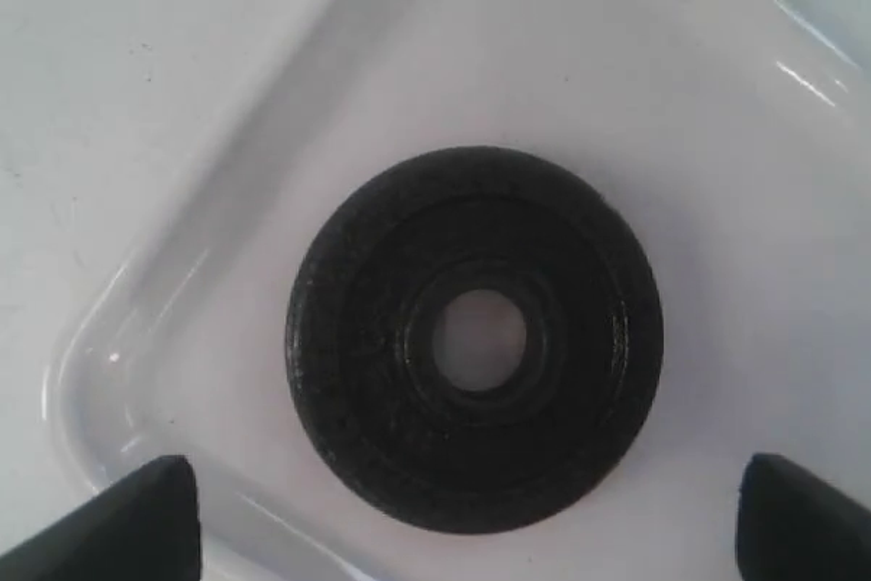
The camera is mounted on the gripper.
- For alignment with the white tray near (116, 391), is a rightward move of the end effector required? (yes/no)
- No.
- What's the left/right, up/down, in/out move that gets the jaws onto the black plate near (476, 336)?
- The gripper-frame move from the fingertips to the black plate is 0.002 m right, 0.003 m up and 0.068 m forward.
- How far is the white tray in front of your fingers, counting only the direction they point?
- Along where the gripper points, the separation between its tips and the white tray is 0.052 m.
